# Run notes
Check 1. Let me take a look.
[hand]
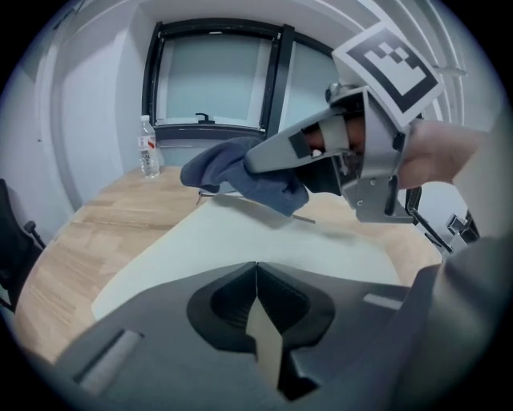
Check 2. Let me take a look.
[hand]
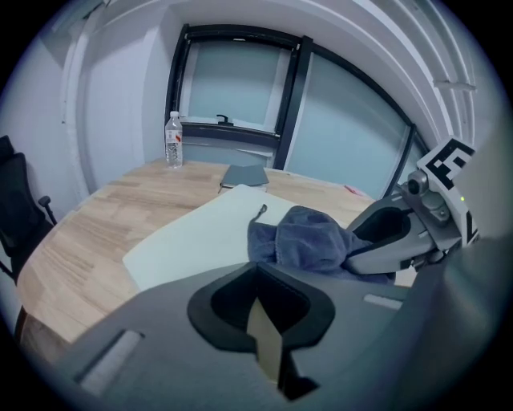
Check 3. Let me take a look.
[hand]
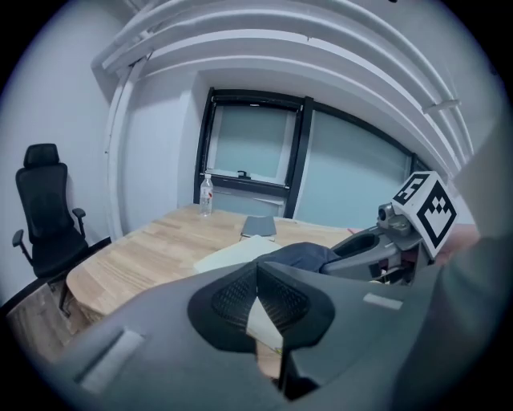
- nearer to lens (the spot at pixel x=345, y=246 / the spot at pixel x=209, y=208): spot at pixel x=345, y=246
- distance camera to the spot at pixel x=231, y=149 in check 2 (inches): 37
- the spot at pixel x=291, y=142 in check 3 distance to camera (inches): 41
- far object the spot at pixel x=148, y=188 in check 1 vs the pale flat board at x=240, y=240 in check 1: spot at pixel x=148, y=188 in check 1
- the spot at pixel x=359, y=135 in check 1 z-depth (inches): 3
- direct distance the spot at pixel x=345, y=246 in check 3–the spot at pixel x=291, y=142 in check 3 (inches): 43
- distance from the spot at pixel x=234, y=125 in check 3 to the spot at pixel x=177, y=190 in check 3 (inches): 31
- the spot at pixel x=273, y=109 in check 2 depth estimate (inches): 31
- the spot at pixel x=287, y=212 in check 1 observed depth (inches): 5
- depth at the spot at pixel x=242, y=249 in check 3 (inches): 13
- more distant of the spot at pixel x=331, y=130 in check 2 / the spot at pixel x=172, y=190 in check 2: spot at pixel x=331, y=130 in check 2
